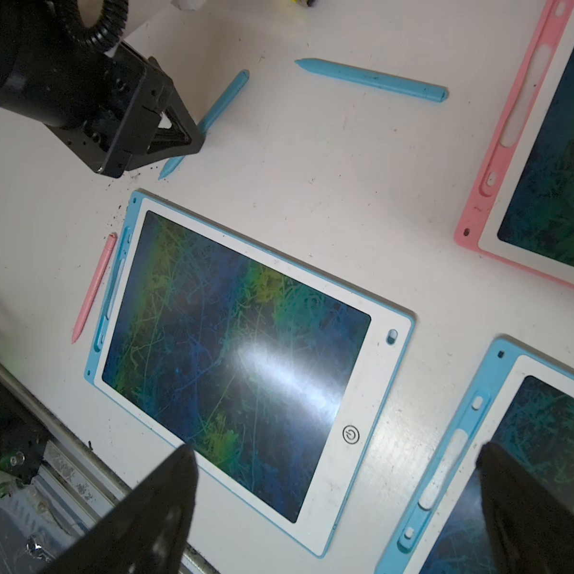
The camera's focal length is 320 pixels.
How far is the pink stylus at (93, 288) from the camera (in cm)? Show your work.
True size ≈ 12.3 cm
Edges: (73, 343), (114, 232)
Apparent size = √((114 - 73)² + (343 - 232)²) = 118 px
Depth = focal length · true size / apparent size = 320 · 12.3 / 118 = 33.4 cm
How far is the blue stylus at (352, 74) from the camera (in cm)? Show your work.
True size ≈ 12.1 cm
Edges: (295, 61), (448, 96)
Apparent size = √((448 - 295)² + (96 - 61)²) = 157 px
Depth = focal length · true size / apparent size = 320 · 12.1 / 157 = 24.7 cm
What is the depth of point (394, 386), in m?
0.230
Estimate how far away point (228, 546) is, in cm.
27.7
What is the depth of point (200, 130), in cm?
28.4
